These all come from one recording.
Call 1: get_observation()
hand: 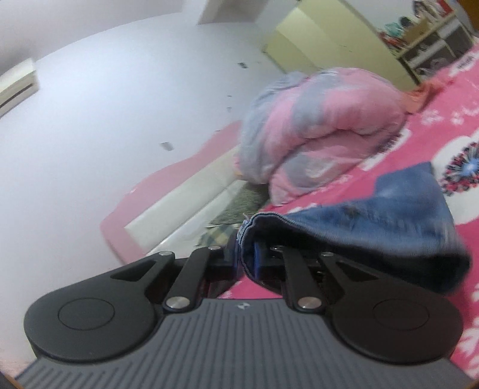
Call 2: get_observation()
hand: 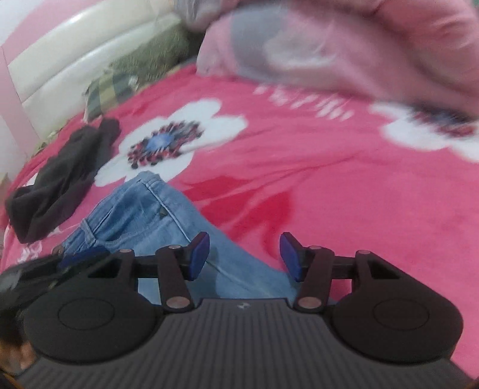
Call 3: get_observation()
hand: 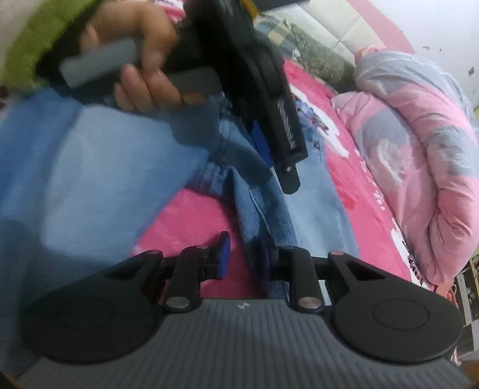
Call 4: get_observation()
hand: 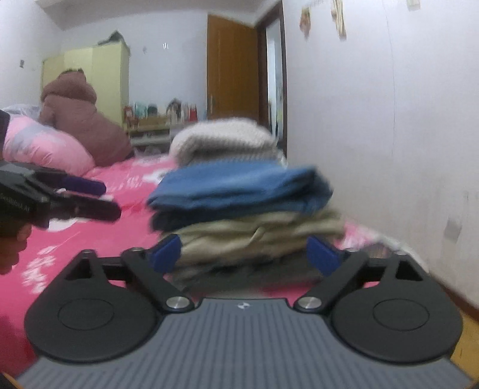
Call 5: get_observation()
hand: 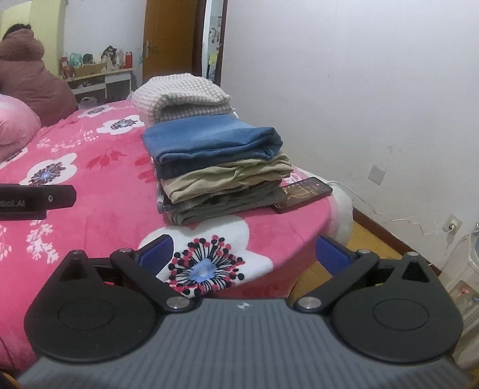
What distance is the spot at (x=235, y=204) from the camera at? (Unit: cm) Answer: 42 centimeters
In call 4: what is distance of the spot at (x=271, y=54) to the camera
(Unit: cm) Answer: 273 centimeters
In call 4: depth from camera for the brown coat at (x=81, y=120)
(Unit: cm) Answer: 99 centimeters
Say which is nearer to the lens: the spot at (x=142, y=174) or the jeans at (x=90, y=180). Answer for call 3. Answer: The jeans at (x=90, y=180)
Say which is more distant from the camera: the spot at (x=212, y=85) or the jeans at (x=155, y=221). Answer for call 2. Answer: The spot at (x=212, y=85)
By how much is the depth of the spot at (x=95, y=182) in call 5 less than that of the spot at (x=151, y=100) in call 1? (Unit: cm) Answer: 102 centimeters
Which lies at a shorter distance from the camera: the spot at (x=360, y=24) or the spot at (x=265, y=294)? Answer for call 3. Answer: The spot at (x=265, y=294)
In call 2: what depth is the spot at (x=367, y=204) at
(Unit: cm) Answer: 18 centimeters
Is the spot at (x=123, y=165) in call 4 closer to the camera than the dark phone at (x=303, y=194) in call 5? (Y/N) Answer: N
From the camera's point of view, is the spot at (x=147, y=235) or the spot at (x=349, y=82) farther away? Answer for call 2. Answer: The spot at (x=349, y=82)
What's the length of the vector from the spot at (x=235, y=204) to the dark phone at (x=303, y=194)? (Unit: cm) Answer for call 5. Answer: 16 centimeters
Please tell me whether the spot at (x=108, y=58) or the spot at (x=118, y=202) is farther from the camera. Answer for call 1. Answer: The spot at (x=108, y=58)
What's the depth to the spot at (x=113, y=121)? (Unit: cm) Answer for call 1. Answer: 132 centimeters
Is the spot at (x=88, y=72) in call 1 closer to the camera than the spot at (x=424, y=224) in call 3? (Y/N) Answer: N
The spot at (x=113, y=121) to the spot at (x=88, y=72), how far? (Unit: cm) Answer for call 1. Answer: 57 centimeters
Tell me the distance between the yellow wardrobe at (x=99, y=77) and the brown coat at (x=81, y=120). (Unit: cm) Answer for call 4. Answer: 130 centimeters
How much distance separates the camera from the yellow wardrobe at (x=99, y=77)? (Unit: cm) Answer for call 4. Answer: 184 centimeters
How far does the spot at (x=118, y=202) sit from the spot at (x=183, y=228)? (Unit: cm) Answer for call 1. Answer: 43 centimeters
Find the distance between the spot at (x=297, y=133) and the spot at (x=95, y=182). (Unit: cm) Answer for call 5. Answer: 126 centimeters
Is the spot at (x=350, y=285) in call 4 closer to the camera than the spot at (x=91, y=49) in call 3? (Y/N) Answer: Y
